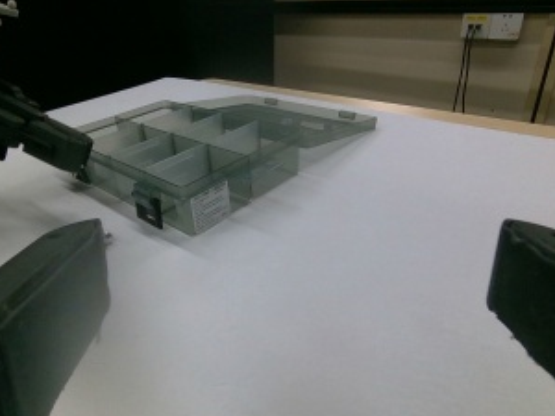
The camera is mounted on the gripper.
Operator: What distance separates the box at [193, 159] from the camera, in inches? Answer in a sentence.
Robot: Measured from the camera, the box at [193, 159] is 12.5 in away.
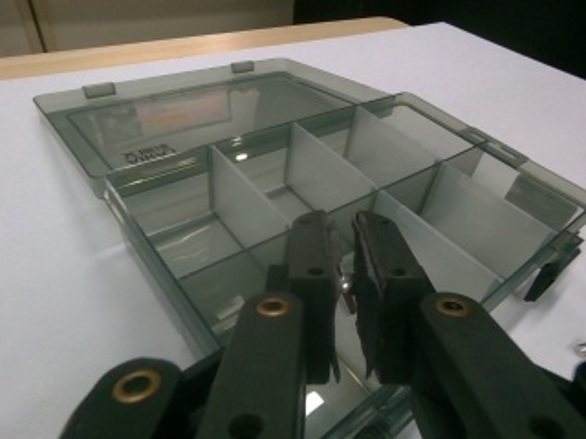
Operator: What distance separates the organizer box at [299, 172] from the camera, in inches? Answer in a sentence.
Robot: Measured from the camera, the organizer box at [299, 172] is 8.5 in away.
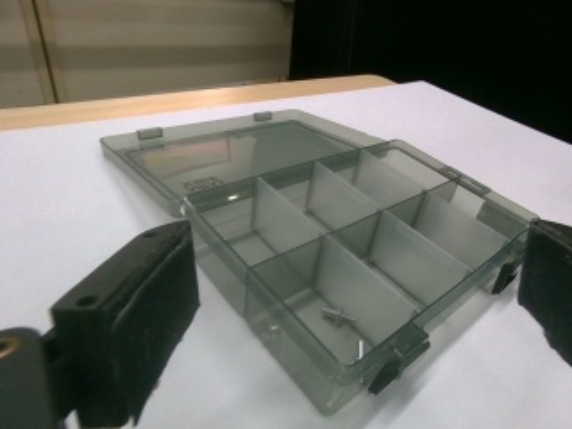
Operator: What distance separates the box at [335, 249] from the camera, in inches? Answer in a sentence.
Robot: Measured from the camera, the box at [335, 249] is 7.8 in away.
